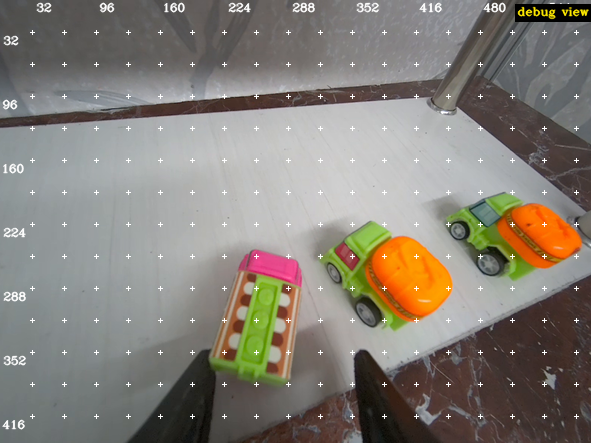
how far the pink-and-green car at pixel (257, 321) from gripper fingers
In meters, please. approximately 0.025 meters
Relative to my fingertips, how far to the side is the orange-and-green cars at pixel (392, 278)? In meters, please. right: 0.041 meters
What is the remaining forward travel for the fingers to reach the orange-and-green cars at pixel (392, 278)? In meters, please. approximately 0.016 meters
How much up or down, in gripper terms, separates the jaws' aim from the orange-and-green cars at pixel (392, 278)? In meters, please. up: 0.026 meters
